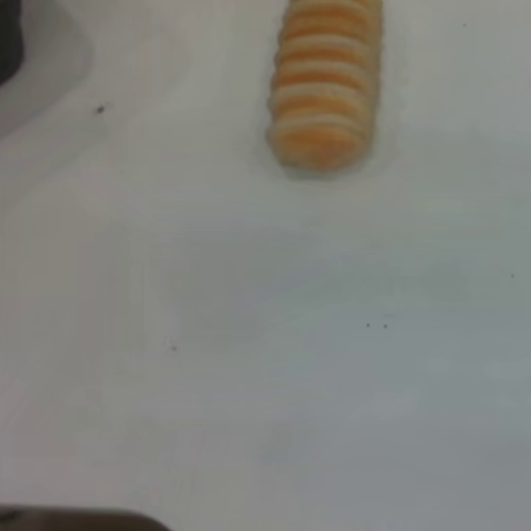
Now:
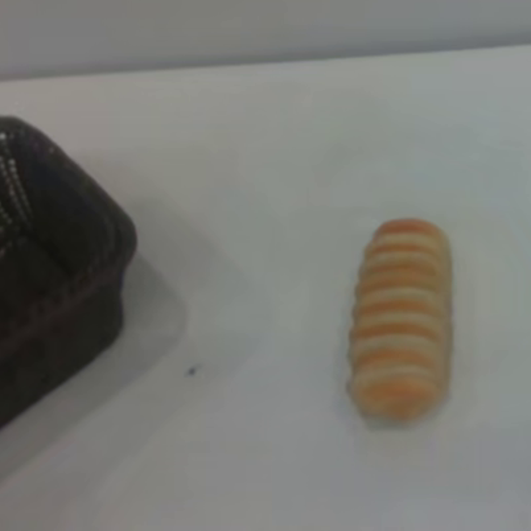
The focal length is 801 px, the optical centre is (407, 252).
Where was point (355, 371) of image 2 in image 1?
[275, 119]
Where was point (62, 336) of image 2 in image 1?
out of view
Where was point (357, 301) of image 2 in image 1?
[280, 47]
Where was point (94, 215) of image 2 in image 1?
out of view
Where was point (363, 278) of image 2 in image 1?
[287, 22]
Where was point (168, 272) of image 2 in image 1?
[71, 3]
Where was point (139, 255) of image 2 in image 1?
out of view
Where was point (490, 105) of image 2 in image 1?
out of view
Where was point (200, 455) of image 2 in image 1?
[111, 193]
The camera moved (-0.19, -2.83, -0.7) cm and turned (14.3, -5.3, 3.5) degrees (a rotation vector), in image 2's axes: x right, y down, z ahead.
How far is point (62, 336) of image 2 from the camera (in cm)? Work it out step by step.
Match in image 1: out of view, so can't triangulate
Estimated depth ≈ 49.2 cm
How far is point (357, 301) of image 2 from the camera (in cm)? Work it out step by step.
Match in image 1: (280, 47)
Lens distortion: small
Without the rotation = (280, 47) rotated by (-14.3, 5.3, -3.5) degrees = (352, 258)
Shift in y = 258 - 301 = -43 px
Pixels from centre = 258 - 252 = 6 px
Depth = (focal length · move down - pixels from centre · move ahead) / shift = (801 · (-2.83) - 6 · (-0.7)) / (-43) = (-2266.83 - (-4.2)) / (-43) = -2262.63 / (-43) = 52.6 cm
